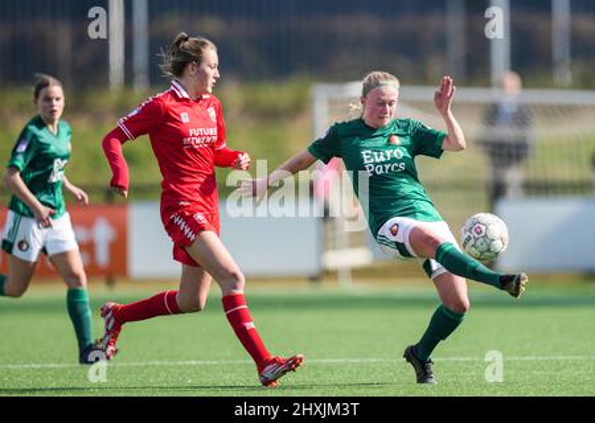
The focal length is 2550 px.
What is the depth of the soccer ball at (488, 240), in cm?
1545.3
